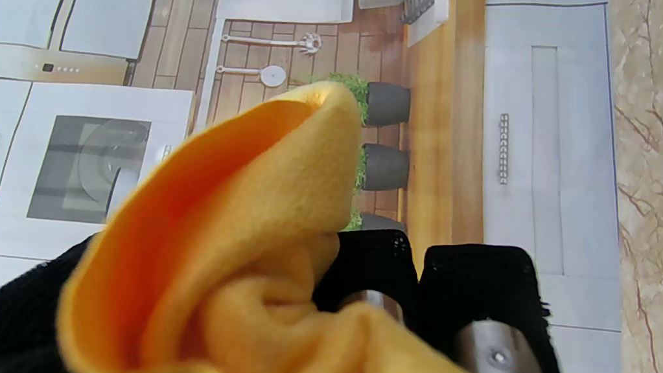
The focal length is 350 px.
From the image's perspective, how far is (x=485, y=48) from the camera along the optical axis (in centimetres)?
42.6

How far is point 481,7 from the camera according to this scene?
1.412 feet

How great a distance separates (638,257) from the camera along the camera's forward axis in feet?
1.07

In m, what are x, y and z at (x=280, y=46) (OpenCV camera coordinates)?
(-0.065, -0.176, 0.446)

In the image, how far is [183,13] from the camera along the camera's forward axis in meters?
0.46

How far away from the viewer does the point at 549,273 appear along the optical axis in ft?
1.23

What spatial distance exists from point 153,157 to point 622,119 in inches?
19.28

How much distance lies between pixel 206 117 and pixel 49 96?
7.93 inches

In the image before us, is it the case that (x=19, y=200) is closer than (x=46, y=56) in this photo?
Yes

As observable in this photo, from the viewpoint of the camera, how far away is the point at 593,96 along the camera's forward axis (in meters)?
0.40

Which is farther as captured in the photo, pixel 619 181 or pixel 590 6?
pixel 590 6

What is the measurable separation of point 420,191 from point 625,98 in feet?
0.69

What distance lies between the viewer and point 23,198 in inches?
14.71

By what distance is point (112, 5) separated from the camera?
45.3 cm

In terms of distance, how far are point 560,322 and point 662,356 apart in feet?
0.26

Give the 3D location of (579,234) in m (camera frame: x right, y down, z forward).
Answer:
(0.251, 0.049, 0.378)

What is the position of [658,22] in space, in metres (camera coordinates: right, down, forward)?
(0.280, -0.140, 0.324)

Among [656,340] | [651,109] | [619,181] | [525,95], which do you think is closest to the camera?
[656,340]

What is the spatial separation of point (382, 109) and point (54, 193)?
15.31 inches

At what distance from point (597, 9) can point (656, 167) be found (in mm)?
210

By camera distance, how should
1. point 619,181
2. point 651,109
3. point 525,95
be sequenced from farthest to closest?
point 525,95
point 619,181
point 651,109

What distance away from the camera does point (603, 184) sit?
382mm
